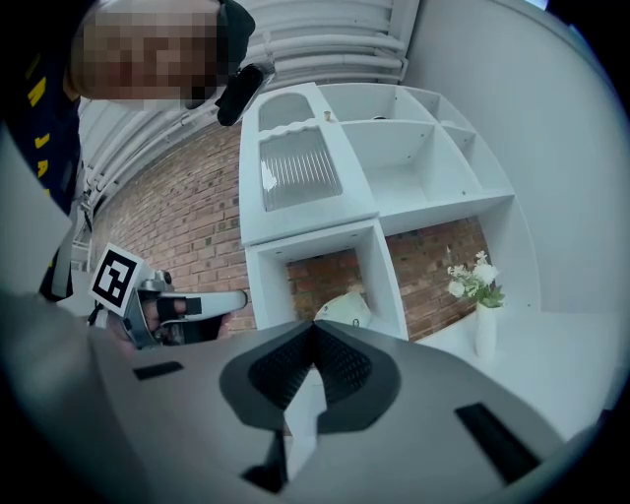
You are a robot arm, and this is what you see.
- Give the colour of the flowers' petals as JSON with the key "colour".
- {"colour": "white"}
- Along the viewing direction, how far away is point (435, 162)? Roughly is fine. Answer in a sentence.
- Measured from the camera, point (435, 162) is 17 in away.
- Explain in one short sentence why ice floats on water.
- Ice floats because it is less dense than liquid water.
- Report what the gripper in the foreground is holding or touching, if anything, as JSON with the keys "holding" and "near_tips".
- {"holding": "unclear", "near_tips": "pale rounded object"}
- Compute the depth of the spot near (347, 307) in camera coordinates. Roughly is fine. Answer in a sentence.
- The z-distance from the camera to the spot near (347, 307) is 13 in.
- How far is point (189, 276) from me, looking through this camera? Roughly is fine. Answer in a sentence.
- Seen from the camera, point (189, 276) lies at a depth of 25 in.
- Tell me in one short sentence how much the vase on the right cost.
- The photo doesn't show what the vase cost, so I can't tell.
